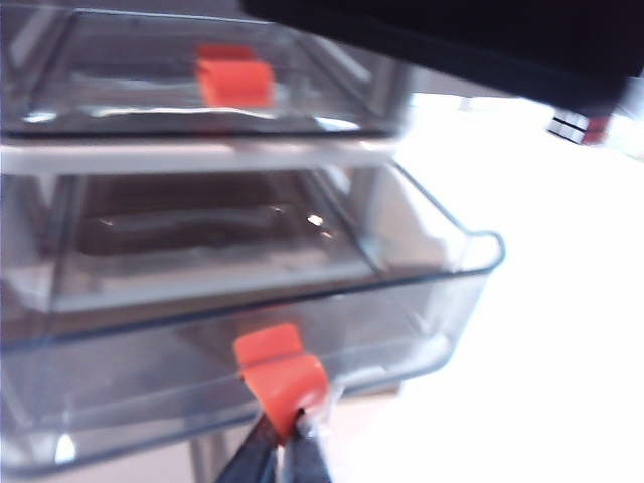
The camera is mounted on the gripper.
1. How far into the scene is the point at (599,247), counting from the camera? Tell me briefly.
0.43m.
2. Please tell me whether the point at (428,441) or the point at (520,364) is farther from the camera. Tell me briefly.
My answer is the point at (520,364).
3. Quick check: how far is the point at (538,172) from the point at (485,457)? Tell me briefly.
My estimate is 0.43m.
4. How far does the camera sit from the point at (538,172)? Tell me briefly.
It's roughly 0.57m from the lens.
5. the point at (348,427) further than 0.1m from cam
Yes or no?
yes
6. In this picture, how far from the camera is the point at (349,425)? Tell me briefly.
Estimated at 0.23m.
